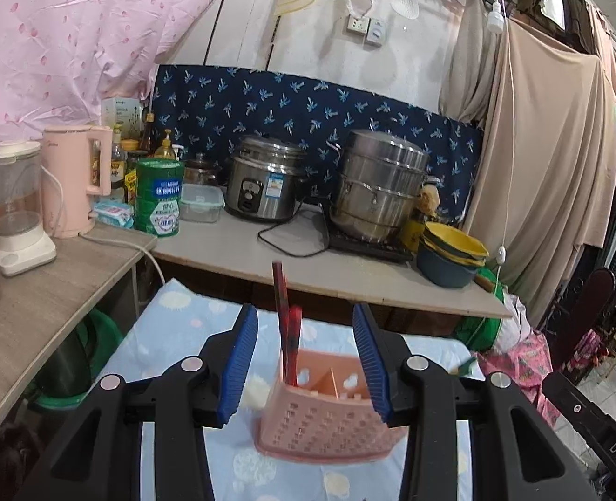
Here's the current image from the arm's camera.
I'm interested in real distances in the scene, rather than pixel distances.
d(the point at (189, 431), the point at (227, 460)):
29.8 cm
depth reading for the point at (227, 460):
26.0 cm
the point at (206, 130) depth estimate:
105.9 cm
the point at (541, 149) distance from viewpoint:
88.7 cm
